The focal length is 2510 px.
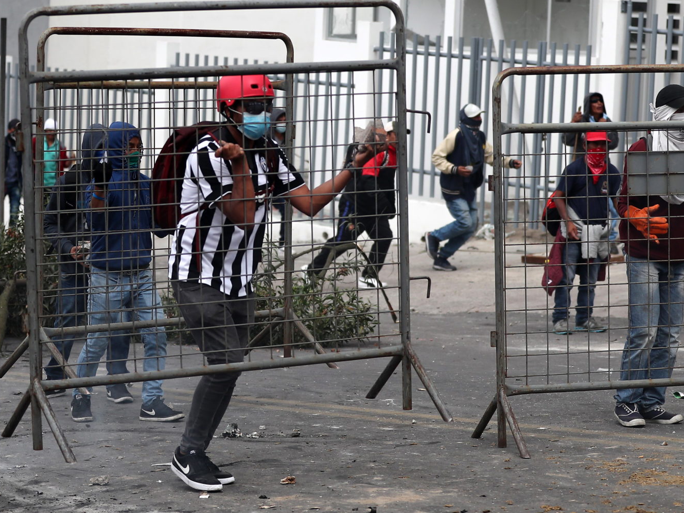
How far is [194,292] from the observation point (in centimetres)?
1178

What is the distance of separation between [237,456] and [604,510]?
2626 millimetres

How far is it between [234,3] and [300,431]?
241cm

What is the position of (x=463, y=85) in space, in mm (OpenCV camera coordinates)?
(1501, -2119, 31018)

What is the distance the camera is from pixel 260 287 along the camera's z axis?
17.7 meters

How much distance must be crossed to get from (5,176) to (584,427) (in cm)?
1894

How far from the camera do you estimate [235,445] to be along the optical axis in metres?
13.1

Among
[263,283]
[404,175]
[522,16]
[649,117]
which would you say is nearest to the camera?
[404,175]

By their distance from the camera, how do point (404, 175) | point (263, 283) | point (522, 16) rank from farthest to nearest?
point (522, 16)
point (263, 283)
point (404, 175)

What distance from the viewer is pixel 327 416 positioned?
14.6 meters

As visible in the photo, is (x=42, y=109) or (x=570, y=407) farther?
(x=570, y=407)

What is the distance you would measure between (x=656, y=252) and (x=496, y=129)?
5.45 ft

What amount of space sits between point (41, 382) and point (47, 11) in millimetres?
1879

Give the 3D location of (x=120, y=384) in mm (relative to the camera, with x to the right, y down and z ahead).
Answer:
(-1235, 712, 14057)

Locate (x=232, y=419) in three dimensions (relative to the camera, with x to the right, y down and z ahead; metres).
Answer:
(-0.62, 0.93, 14.33)

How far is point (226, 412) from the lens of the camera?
14.6 meters

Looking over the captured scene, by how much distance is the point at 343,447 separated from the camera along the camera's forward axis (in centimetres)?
1305

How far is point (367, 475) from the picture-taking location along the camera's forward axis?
1194 cm

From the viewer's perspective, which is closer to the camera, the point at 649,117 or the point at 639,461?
the point at 639,461

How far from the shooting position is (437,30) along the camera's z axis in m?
35.7

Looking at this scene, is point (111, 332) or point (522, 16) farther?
point (522, 16)

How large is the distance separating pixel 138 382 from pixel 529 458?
3005 mm

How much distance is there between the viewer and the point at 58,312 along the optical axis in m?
15.5
